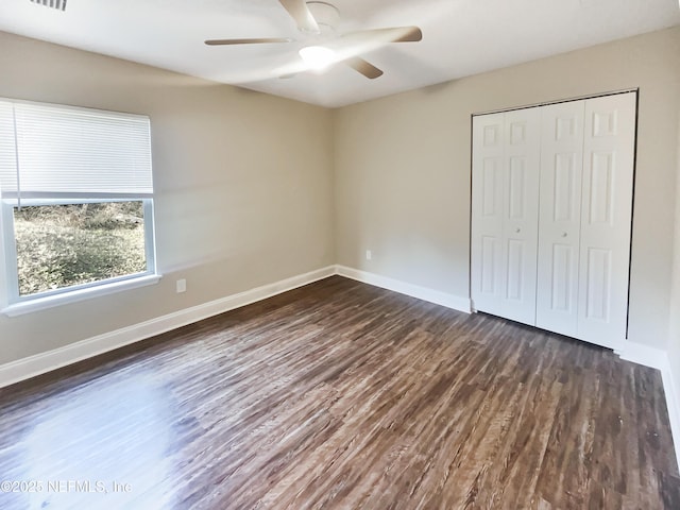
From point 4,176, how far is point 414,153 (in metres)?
3.68

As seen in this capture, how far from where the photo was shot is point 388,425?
2.03 m

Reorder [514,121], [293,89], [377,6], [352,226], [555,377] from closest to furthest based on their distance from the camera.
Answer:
[377,6] < [555,377] < [514,121] < [293,89] < [352,226]

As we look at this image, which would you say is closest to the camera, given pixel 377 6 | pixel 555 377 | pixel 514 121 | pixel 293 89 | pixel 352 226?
pixel 377 6

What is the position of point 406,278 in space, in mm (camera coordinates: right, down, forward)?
(844, 304, 4367)

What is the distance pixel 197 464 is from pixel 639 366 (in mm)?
3147

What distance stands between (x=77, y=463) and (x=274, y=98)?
384 centimetres

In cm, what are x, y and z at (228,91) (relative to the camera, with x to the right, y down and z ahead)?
(-118, -174, 366)

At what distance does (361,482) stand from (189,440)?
0.98 meters

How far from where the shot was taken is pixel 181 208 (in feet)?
11.1

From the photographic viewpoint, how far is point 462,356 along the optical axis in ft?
9.27

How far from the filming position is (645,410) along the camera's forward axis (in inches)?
83.5

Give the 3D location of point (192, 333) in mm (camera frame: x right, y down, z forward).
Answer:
(-1409, 748, 3291)

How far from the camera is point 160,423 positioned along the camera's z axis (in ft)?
6.73

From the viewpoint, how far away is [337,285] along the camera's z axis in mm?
4758

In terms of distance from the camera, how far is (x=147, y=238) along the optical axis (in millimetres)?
3209

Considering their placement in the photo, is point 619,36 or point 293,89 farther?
point 293,89

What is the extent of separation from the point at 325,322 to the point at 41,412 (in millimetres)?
2225

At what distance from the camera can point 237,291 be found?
3988mm

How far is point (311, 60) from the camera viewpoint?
2479mm

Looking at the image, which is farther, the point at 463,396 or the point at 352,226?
the point at 352,226

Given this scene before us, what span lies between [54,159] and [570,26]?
383 centimetres
